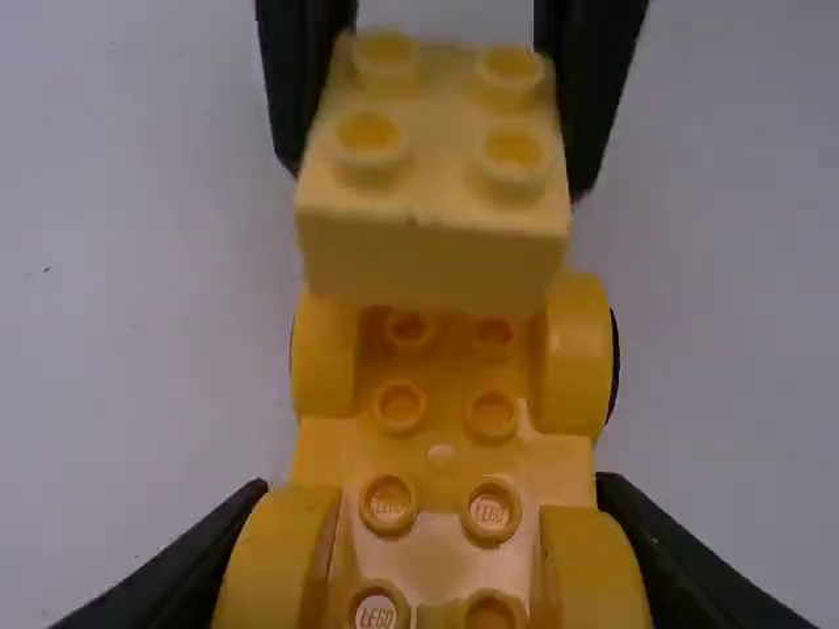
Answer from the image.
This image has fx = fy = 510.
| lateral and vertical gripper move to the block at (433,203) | left 0.0 cm, then up 5.9 cm |
